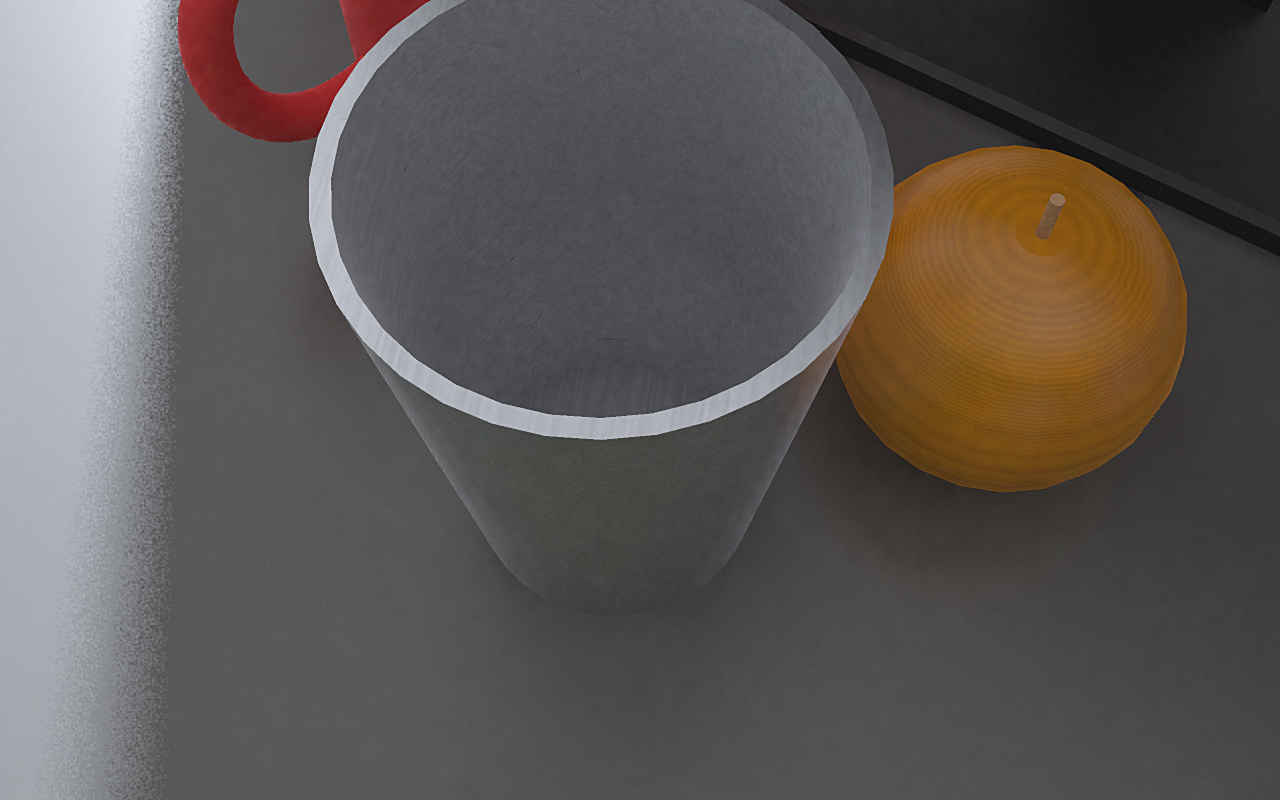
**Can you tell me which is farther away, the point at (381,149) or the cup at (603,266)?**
The cup at (603,266).

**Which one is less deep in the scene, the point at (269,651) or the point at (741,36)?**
The point at (741,36).

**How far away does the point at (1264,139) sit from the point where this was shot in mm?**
322 millimeters.

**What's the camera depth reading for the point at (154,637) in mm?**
283 millimeters.

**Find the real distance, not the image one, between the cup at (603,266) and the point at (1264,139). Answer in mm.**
153 millimeters.

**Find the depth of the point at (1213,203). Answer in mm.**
316 millimeters.

